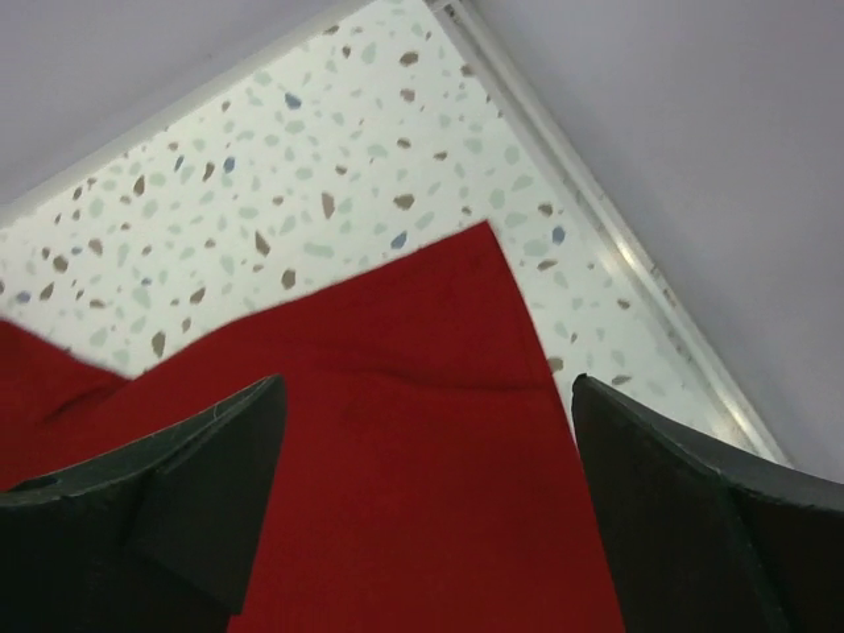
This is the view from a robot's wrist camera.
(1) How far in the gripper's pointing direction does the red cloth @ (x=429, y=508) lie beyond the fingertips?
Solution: Around 3.2 inches forward.
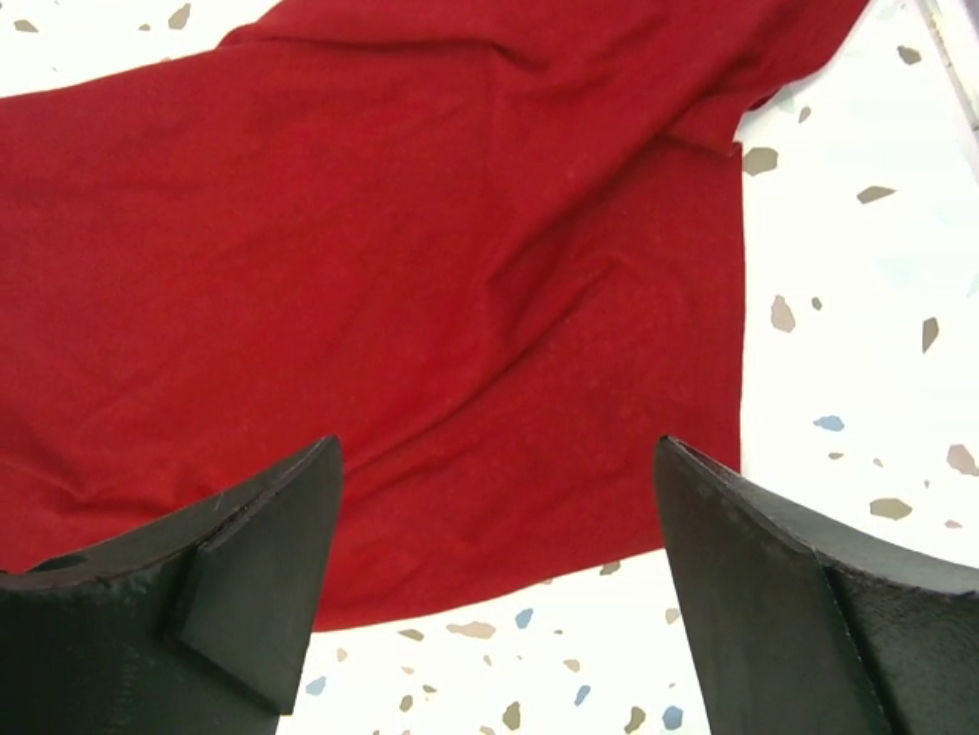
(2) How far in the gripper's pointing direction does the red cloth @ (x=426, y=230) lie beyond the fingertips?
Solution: Around 7.6 inches forward.
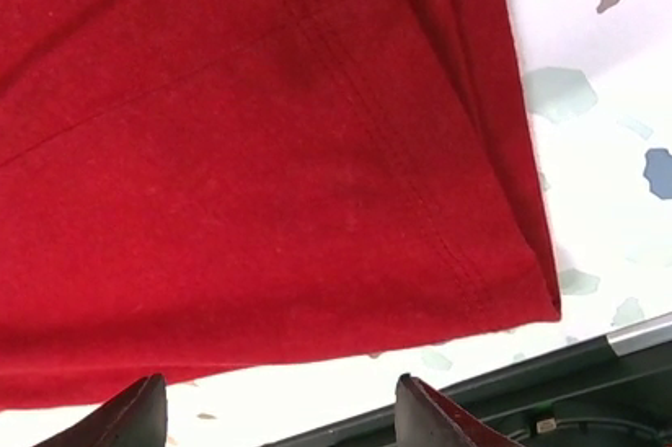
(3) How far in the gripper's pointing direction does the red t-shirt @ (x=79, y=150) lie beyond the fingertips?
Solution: Around 2.9 inches forward.
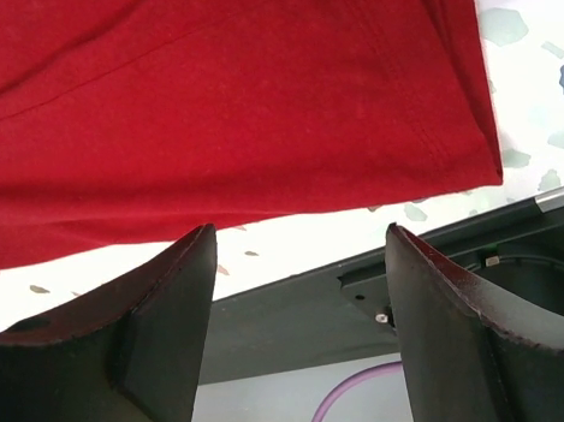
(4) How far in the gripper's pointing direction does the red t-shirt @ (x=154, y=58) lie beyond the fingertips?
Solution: Around 3.5 inches forward.
